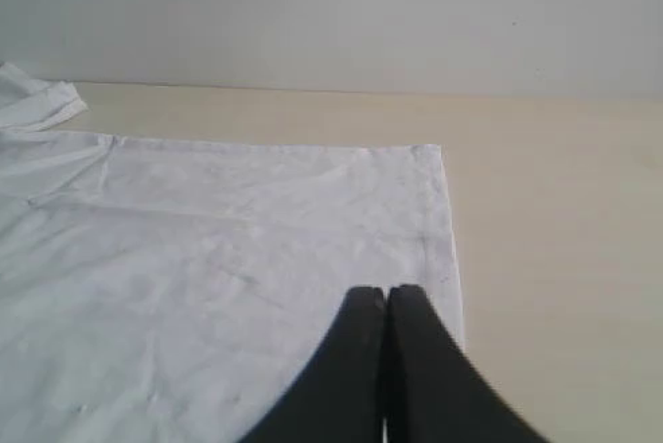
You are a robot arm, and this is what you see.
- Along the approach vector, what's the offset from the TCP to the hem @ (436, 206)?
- 35.8 cm
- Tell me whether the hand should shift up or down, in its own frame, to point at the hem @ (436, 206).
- down
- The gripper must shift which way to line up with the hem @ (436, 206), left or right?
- right
